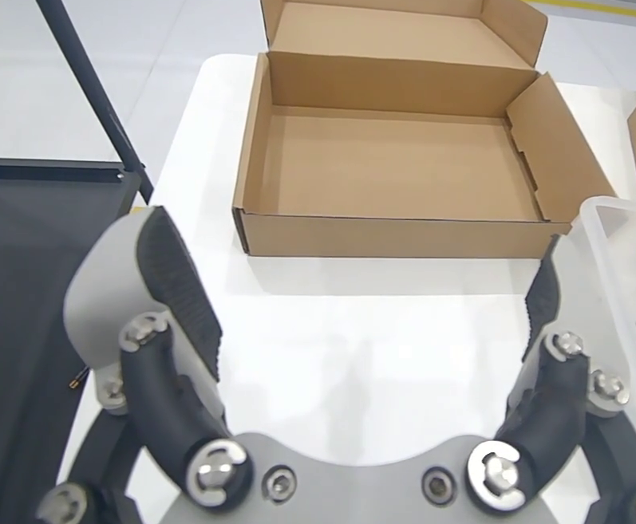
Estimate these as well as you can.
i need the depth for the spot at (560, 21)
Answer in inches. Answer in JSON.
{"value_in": 64.8}

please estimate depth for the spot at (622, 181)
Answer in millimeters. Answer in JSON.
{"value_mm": 408}

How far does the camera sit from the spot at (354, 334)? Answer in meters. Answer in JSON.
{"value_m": 0.312}

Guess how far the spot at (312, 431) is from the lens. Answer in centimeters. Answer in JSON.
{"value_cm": 27.7}

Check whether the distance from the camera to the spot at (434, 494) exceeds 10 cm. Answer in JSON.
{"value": false}

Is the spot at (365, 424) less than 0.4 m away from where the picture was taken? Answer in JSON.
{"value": true}

